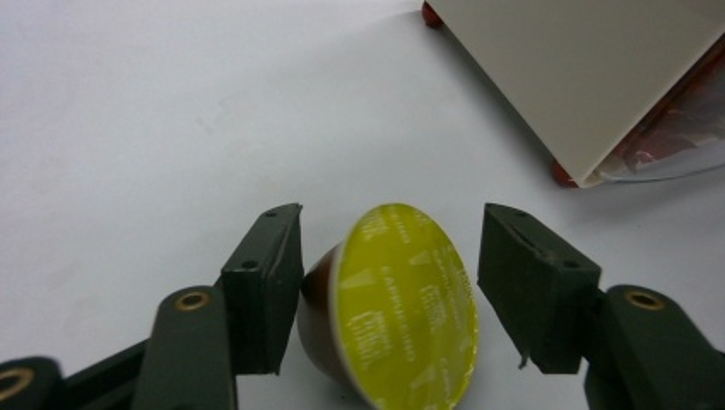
which farther the point at (38, 286) or the point at (577, 229) = the point at (577, 229)
depth offset the point at (62, 299) relative to the point at (672, 368) = 0.071m
shallower of the point at (453, 139) and the point at (69, 340) = the point at (69, 340)
est. distance the point at (38, 286) to the point at (62, 299) = 0.011m
